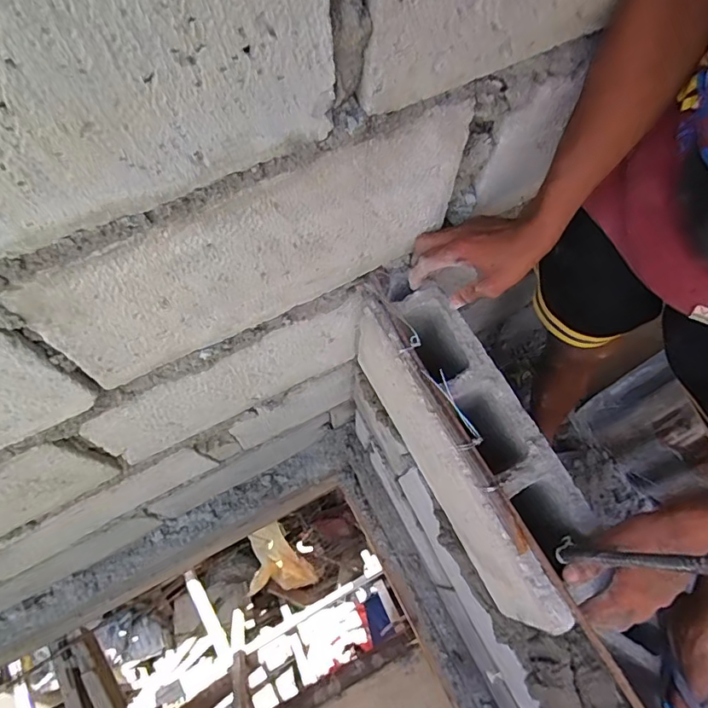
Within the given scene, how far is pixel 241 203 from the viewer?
0.372 m

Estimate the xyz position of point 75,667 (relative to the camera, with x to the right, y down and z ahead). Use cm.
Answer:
(-76.6, 86.3, 137.5)

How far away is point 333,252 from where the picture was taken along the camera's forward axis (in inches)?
19.46

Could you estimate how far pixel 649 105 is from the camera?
0.396 meters

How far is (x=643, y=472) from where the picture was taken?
3.694ft

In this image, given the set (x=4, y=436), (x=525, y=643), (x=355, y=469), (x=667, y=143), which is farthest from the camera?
(x=355, y=469)

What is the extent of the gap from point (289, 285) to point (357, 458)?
73.1 cm

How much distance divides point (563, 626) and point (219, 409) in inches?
19.12

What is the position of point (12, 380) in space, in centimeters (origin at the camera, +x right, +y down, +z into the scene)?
(-28.3, 2.2, 41.4)

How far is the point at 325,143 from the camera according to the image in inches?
14.30

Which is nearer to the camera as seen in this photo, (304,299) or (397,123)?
(397,123)

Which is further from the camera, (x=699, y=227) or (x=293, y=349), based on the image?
(x=293, y=349)

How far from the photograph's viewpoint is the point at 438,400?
1.717 feet

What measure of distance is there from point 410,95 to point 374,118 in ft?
0.101

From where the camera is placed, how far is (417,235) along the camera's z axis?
551 millimetres

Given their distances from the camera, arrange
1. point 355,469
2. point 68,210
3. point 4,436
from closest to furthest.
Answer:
point 68,210
point 4,436
point 355,469

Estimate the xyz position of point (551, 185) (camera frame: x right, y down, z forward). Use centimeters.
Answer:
(18.2, -15.6, 46.1)

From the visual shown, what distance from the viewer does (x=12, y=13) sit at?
21.0 centimetres

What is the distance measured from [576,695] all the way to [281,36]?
0.744 m

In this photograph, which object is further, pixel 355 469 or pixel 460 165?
pixel 355 469

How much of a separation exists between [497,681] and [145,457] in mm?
679

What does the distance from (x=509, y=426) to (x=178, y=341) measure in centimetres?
36.1

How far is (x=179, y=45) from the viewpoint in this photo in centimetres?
25.6
